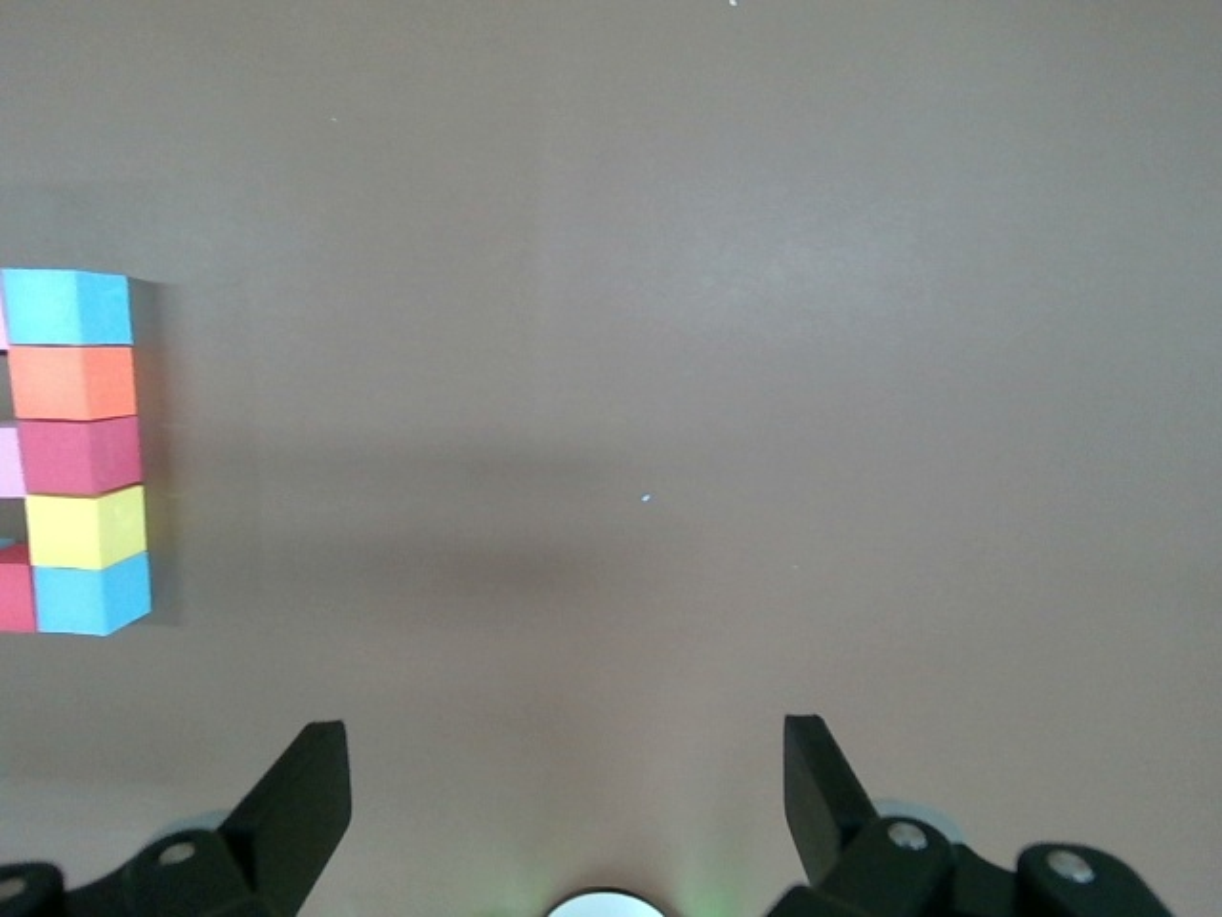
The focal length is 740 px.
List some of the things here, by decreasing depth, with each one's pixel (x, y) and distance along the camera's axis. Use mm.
- magenta cube: [18, 614]; 630 mm
- yellow cube: [104, 532]; 629 mm
- blue cube: [96, 602]; 628 mm
- magenta cube: [98, 457]; 617 mm
- magenta cube: [12, 482]; 617 mm
- orange cube: [48, 383]; 597 mm
- blue cube: [42, 306]; 585 mm

